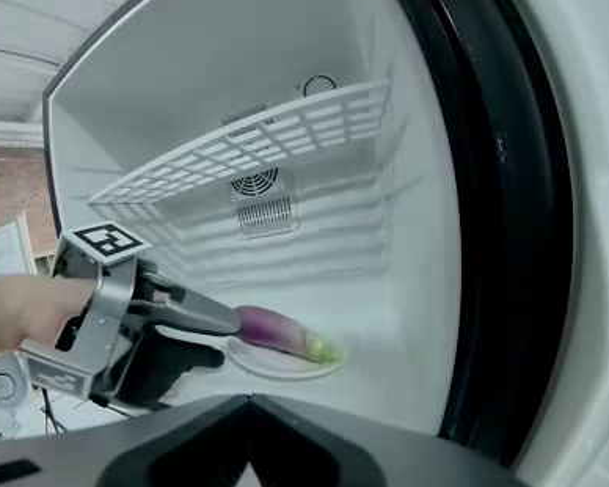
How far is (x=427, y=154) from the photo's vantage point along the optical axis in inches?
5.58

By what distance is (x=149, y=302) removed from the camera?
0.571 feet

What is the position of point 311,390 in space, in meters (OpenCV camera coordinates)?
(0.012, 0.143, 0.208)

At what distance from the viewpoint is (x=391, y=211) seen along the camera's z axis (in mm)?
281

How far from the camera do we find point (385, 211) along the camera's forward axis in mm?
315

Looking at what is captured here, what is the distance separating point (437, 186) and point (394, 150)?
0.094 meters

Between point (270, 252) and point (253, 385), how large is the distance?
0.210m

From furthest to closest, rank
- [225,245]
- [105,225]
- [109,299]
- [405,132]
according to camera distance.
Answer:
[225,245] > [105,225] > [405,132] > [109,299]

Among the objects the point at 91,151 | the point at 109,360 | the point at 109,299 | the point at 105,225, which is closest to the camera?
the point at 109,360

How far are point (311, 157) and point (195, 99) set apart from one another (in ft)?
0.656

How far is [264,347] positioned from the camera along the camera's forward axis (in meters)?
0.215

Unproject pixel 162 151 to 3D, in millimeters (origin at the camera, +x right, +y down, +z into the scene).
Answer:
(-250, -178, 381)

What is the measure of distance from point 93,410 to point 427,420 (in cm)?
45.0

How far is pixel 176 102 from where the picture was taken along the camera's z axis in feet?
1.027

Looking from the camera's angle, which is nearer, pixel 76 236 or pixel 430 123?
pixel 430 123

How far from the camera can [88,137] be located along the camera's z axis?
0.812 ft

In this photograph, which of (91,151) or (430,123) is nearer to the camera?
(430,123)

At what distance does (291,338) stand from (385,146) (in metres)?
0.217

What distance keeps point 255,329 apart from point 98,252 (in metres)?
0.161

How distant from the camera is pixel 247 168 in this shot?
322mm

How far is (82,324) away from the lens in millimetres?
115

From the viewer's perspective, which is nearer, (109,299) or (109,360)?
(109,360)

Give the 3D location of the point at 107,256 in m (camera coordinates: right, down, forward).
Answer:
(-0.163, 0.006, 0.157)
